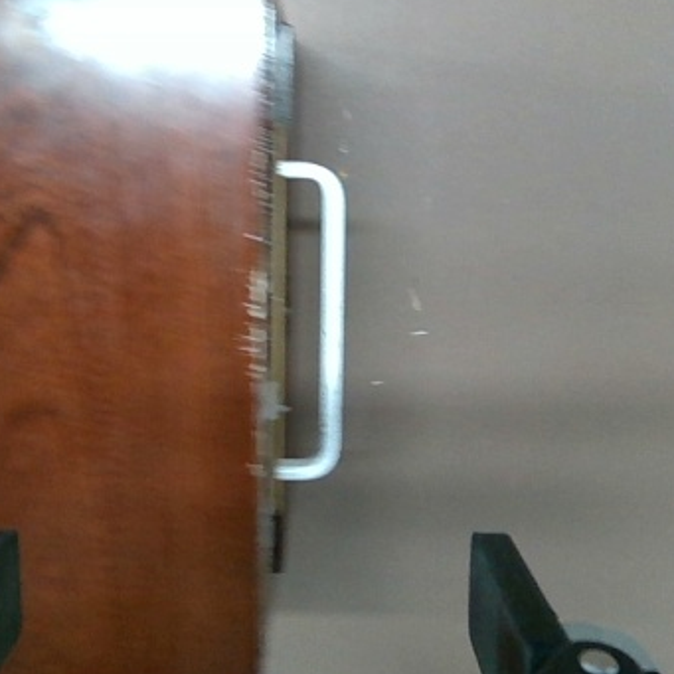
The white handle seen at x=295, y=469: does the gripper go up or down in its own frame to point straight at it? Down
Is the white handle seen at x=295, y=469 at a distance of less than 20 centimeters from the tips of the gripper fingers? No
